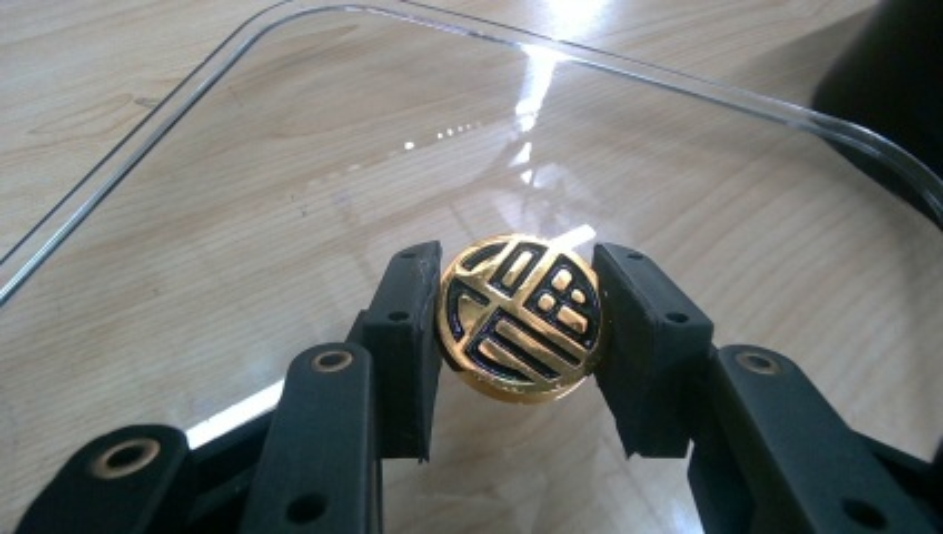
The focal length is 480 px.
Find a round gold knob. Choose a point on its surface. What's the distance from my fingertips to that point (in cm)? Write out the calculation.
Where the fingertips would meet: at (512, 299), depth ≈ 11.4 cm
Round gold knob: at (521, 314), depth ≈ 9.4 cm
Forward = object depth - fingertip depth = 9.4 - 11.4 = -2.0 cm
Right of the fingertips ≈ 0.0 cm
Down from the fingertips ≈ 0.2 cm
Total distance = √(forward² + right² + down²) = √((-2.0)² + 0.0² + 0.2²) = 2.0 cm
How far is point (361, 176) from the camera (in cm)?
17.3
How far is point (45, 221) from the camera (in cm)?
16.0
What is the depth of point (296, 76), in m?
0.20
